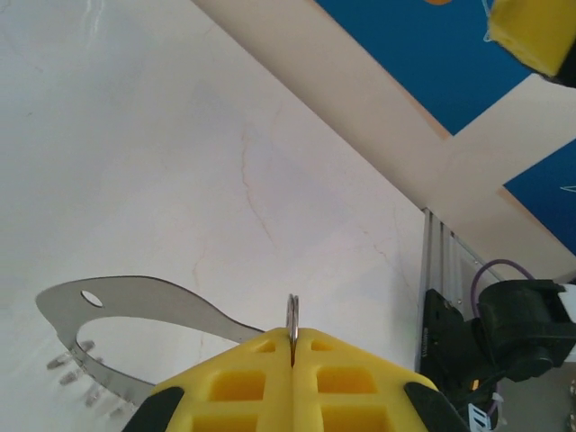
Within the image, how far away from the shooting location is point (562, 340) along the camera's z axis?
0.325 m

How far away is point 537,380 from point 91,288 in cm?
65.5

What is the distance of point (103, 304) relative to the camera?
25.0cm

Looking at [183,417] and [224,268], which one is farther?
[224,268]

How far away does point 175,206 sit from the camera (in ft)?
1.102

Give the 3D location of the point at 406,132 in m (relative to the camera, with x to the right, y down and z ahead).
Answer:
(0.205, -0.144, 0.615)

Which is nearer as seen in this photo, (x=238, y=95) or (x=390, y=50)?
(x=238, y=95)

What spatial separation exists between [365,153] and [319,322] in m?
0.390

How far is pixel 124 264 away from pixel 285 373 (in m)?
0.244

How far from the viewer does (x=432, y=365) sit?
41.2 cm

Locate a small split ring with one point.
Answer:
(292, 313)

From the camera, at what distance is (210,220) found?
0.350m

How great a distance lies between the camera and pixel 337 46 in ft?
1.897

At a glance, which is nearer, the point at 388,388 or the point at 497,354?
the point at 388,388

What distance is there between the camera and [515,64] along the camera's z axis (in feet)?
1.672

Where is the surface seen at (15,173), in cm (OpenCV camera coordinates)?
(-20.7, -3.2, 26.6)

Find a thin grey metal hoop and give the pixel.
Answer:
(136, 300)

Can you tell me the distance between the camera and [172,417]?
57 millimetres

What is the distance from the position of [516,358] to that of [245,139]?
0.384 m
